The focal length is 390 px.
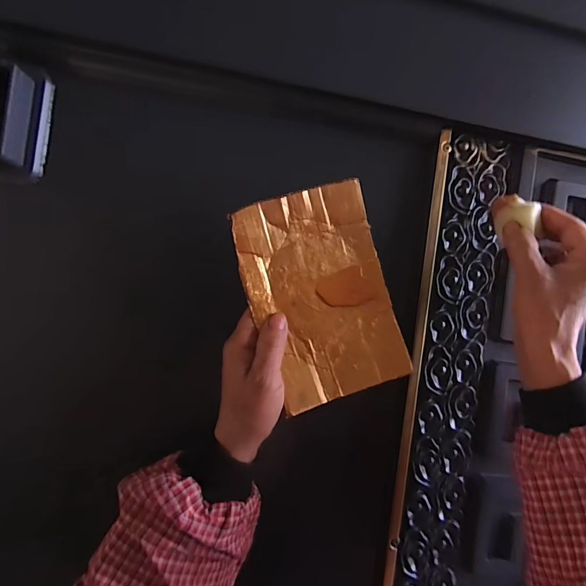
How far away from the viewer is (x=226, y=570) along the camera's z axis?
0.315m

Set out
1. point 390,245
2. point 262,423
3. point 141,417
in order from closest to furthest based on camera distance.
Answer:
point 262,423 < point 390,245 < point 141,417

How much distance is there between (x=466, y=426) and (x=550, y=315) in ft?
0.482

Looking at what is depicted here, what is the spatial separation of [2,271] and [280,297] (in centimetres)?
27.0

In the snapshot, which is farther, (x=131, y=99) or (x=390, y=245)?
(x=390, y=245)

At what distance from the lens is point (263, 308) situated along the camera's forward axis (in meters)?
0.319

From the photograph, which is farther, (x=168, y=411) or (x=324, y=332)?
(x=168, y=411)

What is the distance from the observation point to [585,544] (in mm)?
254

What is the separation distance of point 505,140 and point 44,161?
0.425 meters

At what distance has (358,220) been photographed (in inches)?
12.66

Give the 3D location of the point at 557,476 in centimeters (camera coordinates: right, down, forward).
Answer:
(19.2, 13.3, 26.8)

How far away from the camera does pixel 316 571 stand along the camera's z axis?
0.648m

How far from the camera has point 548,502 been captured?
0.268m

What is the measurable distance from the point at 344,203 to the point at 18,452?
17.33 inches

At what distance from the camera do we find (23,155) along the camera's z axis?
1.110 feet

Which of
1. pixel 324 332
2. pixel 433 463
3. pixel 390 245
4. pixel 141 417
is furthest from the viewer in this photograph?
pixel 141 417

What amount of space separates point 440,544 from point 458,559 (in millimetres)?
25

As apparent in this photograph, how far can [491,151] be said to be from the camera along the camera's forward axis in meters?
0.375

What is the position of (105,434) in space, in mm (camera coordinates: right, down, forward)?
(-257, 197, 560)

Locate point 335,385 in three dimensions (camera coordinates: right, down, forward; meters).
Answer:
(0.036, 0.076, 0.319)

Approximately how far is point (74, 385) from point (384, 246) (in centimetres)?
41.9

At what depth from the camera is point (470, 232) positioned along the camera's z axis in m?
0.373

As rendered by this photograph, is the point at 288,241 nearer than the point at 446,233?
Yes
